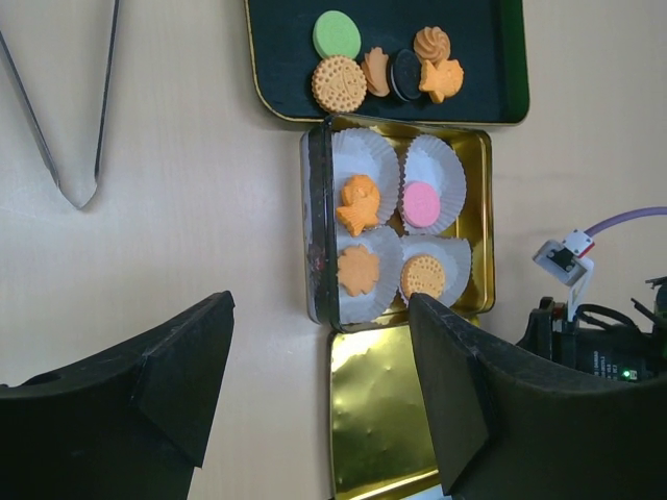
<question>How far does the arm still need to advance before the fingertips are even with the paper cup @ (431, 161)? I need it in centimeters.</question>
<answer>approximately 24.1 cm</answer>
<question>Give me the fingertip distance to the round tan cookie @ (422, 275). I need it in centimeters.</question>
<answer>approximately 25.6 cm</answer>
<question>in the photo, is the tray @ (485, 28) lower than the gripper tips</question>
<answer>no</answer>
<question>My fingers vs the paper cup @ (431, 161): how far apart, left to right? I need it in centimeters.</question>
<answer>right 10.0 cm</answer>
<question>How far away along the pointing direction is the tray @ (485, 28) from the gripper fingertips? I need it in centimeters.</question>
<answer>approximately 39.2 cm</answer>
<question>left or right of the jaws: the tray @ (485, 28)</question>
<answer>right</answer>
